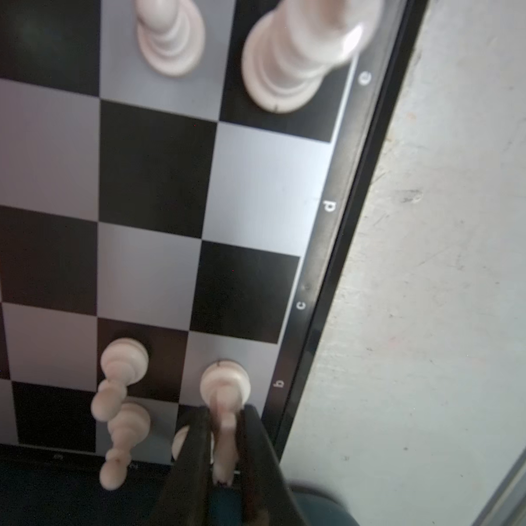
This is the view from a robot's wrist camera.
Input: In this image, is the white pawn located at (171, 26) less than 20 centimetres from the tips of the fingers? Yes or no?
Output: yes
Input: How far apart are the jaw tips and the white rook located at (311, 35) (cm)? A rough figure will do. Don't use digits.
Output: ten centimetres
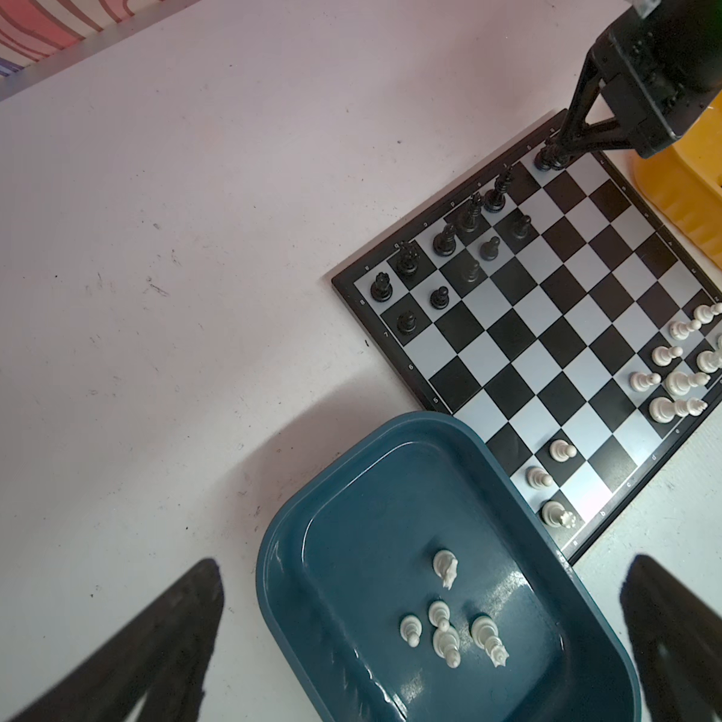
Input: In this image, is the board located at (522, 359) less than 10 centimetres from the tips of the fingers? Yes or no?
Output: no
Input: How far apart are the jaw tips and the tiny black plastic chessman located at (382, 287) (cm)? A rough figure will do. Don't use digits.
Output: twenty-four centimetres
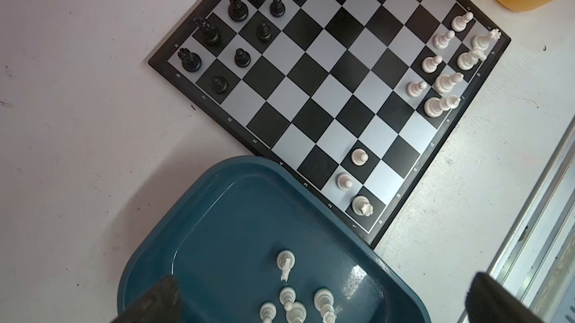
Input: In this image, is the board located at (318, 100) less than 11 centimetres from the tips of the fingers? Yes or no?
Output: no
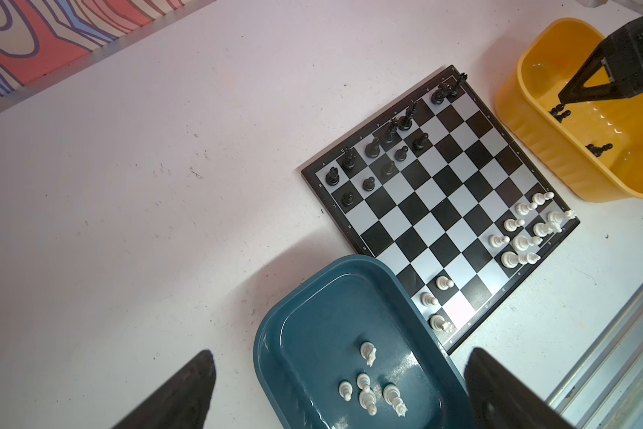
Input: In this image, is the tiny black plastic chessman located at (405, 121) less than 10 centimetres from the tips of the fingers? Yes or no?
Output: no
